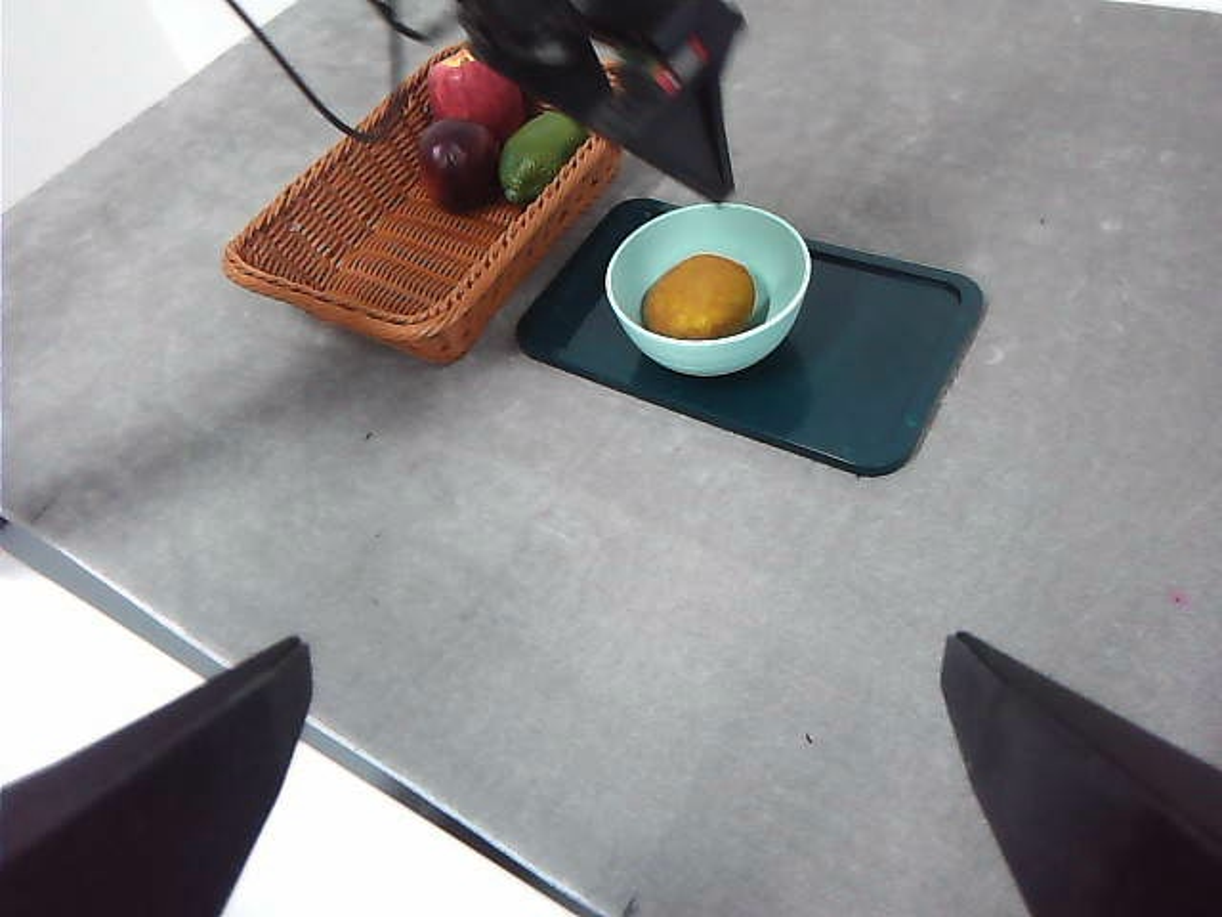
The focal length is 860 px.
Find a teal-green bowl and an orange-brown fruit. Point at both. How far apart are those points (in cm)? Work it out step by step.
Teal-green bowl: at (736, 230), depth ≈ 54.3 cm
Orange-brown fruit: at (699, 297), depth ≈ 51.1 cm
Offset in the image plane ≈ 5.4 cm
Depth offset = 54.3 - 51.1 = 3.2 cm
Total distance = √(offset in the image plane² + depth offset²) = √(5.4² + 3.2²) = 6.3 cm
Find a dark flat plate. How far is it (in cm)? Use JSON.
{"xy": [879, 363], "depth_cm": 51.6}
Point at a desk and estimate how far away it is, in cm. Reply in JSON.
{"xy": [573, 554], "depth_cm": 47.2}
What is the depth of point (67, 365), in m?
0.631
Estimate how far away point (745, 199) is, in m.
0.629
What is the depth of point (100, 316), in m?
0.660
